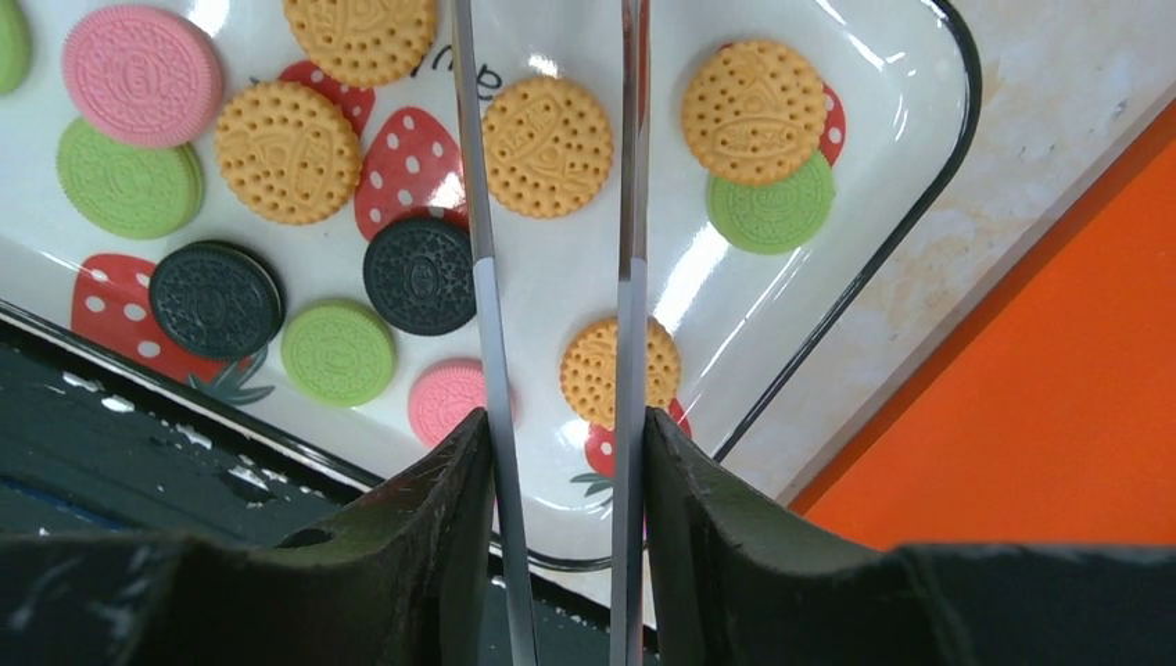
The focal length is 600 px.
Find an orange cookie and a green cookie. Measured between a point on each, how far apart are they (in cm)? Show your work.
Orange cookie: at (287, 144), depth ~ 20.5 cm
Green cookie: at (766, 215), depth ~ 22.5 cm
Offset in the image plane ~ 17.1 cm
Depth offset = 22.5 - 20.5 = 2.0 cm
Straight-line distance = sqrt(offset in the image plane**2 + depth offset**2) = sqrt(17.1**2 + 2.0**2) = 17.2 cm
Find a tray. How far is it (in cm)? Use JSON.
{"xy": [745, 305], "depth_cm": 24.2}
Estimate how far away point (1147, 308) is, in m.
0.25
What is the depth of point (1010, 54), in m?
0.22
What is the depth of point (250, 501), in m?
0.27
